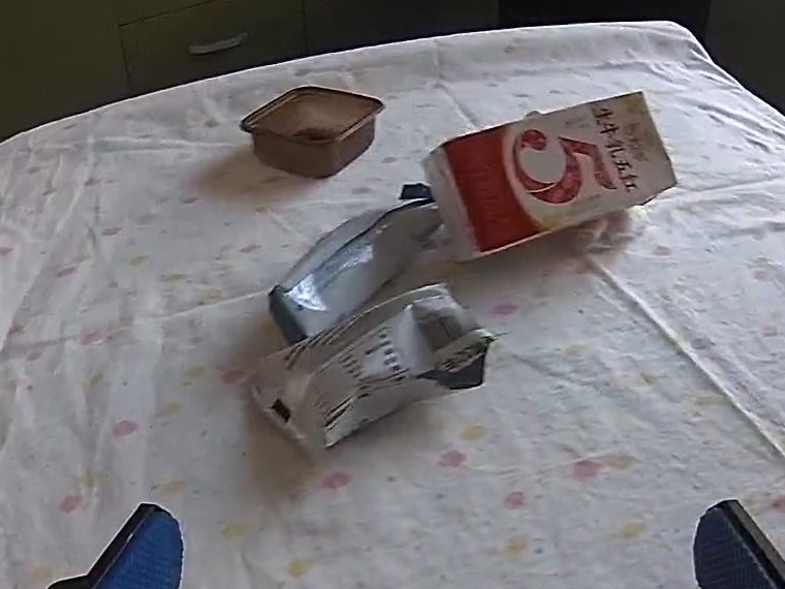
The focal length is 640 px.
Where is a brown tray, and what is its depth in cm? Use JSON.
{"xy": [310, 131], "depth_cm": 36.5}
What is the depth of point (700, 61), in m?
0.520
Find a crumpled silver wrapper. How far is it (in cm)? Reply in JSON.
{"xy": [373, 368], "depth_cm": 21.4}
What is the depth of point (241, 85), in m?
0.403
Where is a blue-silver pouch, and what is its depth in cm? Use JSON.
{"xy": [349, 267], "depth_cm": 26.2}
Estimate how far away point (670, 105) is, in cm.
44.4
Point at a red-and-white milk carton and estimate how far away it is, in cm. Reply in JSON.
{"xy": [551, 185], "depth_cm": 27.3}
